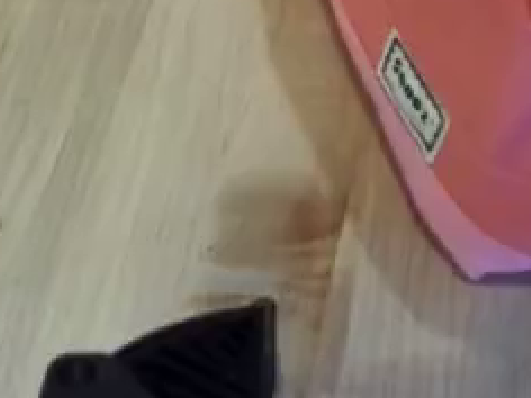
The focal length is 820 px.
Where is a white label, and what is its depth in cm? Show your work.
Position in the image: (403, 84)
Opposite edges: (384, 50), (440, 145)
Apparent size = √((440 - 384)² + (145 - 50)²) = 110 px
Actual size ≈ 3.1 cm
Distance = focal length · actual size / apparent size = 820 · 3.1 / 110 = 23.1 cm
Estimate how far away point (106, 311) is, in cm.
27.2
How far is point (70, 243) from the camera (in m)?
0.282
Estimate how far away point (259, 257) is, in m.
0.275
